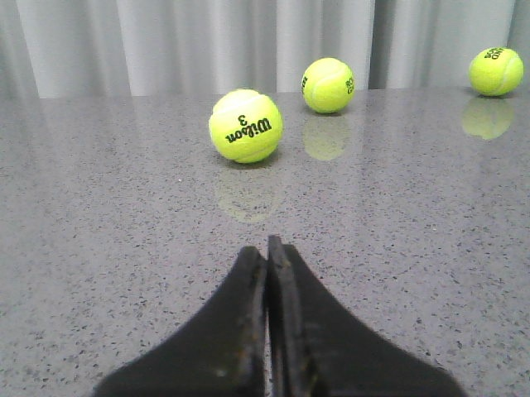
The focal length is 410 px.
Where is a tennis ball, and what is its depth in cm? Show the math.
Position in the image: (328, 86)
Edges: (327, 58), (327, 112)
Size in the image = 112 - 58 = 54 px
Physical size ≈ 6.5 cm
Distance = focal length * physical size / size in the image = 410 * 6.5 / 54 = 49.4 cm
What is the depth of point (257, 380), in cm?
5.5
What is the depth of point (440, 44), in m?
0.63
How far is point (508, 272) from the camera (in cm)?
23.1
